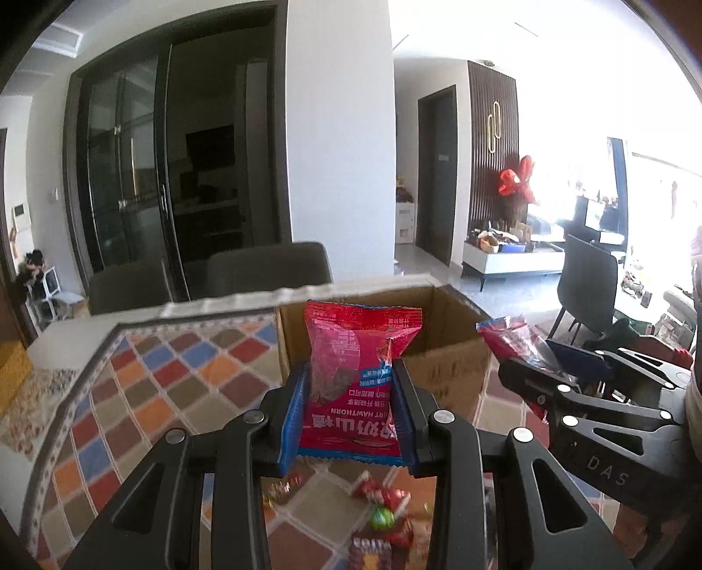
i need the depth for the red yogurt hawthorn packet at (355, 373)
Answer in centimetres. 10.5
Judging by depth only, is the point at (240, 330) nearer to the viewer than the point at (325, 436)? no
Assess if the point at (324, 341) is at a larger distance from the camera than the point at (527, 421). no
